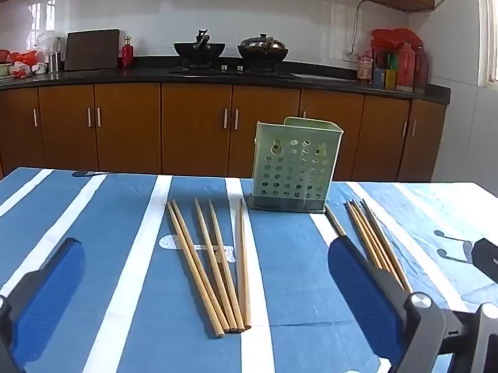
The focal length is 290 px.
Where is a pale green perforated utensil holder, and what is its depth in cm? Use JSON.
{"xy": [295, 153], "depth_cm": 41.8}
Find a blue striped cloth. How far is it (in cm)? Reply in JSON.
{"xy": [131, 369], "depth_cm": 18.7}
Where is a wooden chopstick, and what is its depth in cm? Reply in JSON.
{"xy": [179, 230], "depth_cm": 38.3}
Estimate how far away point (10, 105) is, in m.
1.473
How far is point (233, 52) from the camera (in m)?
1.929
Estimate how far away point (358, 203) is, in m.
0.482
